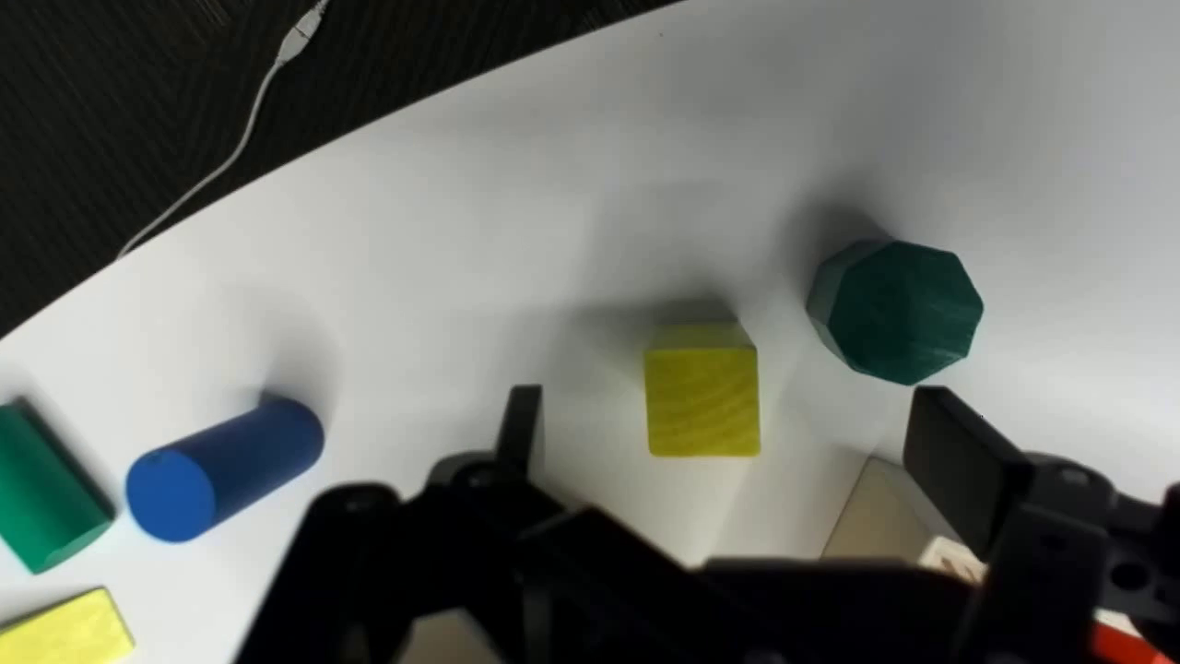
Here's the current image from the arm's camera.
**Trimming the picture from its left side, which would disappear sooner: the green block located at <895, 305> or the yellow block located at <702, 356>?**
the yellow block

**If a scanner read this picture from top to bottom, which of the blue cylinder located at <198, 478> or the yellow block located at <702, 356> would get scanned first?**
the yellow block

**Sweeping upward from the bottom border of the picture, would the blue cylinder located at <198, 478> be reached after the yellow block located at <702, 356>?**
no

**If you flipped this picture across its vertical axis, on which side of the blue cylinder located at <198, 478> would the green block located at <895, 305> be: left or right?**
left

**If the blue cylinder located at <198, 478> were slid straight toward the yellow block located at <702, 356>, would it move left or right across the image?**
right

